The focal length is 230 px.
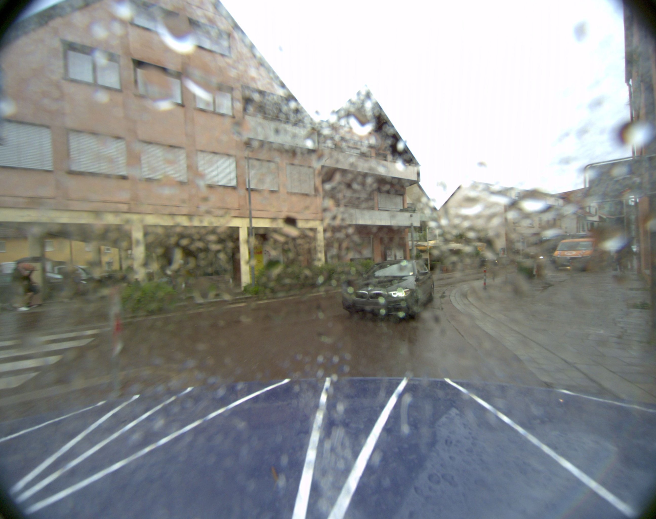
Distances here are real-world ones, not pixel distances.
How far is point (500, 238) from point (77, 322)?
34.9m

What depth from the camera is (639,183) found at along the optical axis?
11.9 feet

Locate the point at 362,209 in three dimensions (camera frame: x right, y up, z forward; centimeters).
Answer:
(249, 398, 1744)

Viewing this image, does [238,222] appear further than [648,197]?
Yes

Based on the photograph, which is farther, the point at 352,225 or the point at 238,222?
the point at 352,225

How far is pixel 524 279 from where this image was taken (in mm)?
12784

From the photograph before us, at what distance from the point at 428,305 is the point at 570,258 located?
16.2m

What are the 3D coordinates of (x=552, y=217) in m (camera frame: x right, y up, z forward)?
(30.85, 6.12, 31.81)

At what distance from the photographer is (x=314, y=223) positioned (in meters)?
12.4

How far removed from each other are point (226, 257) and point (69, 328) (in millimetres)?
8175

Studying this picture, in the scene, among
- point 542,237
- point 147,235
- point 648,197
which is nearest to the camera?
point 648,197

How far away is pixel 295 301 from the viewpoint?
1006 cm

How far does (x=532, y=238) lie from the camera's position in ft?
95.7

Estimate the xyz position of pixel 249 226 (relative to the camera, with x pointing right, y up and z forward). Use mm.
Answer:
(-3779, 1707, 10981)

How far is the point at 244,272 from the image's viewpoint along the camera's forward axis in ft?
35.6

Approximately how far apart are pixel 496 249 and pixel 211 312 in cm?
3133

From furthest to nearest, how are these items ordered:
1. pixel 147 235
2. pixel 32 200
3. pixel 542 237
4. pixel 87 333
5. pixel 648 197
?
pixel 542 237, pixel 147 235, pixel 32 200, pixel 87 333, pixel 648 197

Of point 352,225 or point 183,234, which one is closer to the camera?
point 183,234

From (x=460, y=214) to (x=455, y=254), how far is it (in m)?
11.4

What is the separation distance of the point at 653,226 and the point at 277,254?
13567 mm

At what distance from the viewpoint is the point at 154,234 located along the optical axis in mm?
11316

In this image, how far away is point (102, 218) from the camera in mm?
8590

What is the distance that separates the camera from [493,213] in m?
27.9
